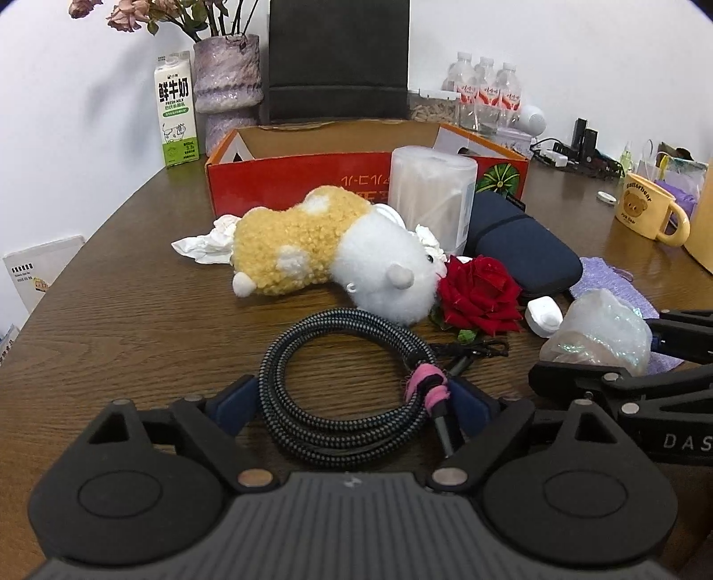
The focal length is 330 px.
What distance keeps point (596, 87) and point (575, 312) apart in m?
0.967

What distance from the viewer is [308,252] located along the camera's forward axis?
0.200 metres

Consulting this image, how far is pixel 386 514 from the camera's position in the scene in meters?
0.049

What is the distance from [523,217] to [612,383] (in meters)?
0.197

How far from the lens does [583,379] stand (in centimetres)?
11.0

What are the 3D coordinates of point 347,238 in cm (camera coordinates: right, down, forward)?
(-0.4, -3.6, 19.8)

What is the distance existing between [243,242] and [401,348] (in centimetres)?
11.2

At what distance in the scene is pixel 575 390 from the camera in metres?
0.112

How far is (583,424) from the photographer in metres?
0.074

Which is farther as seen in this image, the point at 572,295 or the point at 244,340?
the point at 572,295

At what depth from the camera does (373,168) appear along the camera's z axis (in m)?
0.284

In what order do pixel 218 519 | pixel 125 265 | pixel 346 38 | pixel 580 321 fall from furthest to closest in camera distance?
pixel 346 38 → pixel 125 265 → pixel 580 321 → pixel 218 519

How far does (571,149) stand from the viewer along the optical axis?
69.1cm

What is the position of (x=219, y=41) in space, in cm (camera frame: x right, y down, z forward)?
(-23.1, -44.1, 41.0)

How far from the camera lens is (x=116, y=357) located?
17.4cm

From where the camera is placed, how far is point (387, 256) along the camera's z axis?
0.605 ft

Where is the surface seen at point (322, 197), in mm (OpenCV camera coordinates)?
(-21, -67, 214)

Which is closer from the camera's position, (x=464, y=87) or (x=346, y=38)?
(x=346, y=38)

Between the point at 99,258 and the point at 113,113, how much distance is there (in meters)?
0.540

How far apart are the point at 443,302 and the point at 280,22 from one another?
1.856ft

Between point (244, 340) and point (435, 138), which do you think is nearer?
point (244, 340)

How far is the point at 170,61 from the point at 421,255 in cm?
61.6

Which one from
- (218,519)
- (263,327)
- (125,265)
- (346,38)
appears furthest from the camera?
(346,38)
